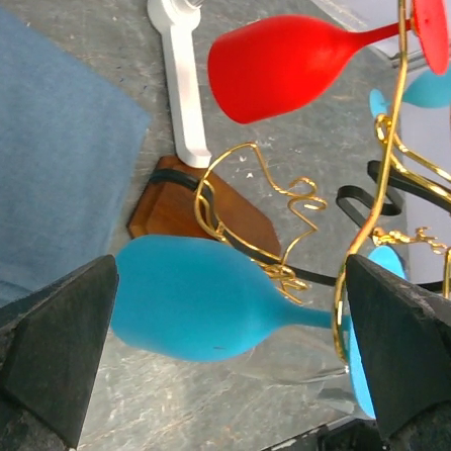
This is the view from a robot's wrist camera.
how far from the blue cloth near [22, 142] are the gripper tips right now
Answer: The blue cloth near [22, 142] is 10.0 in away.
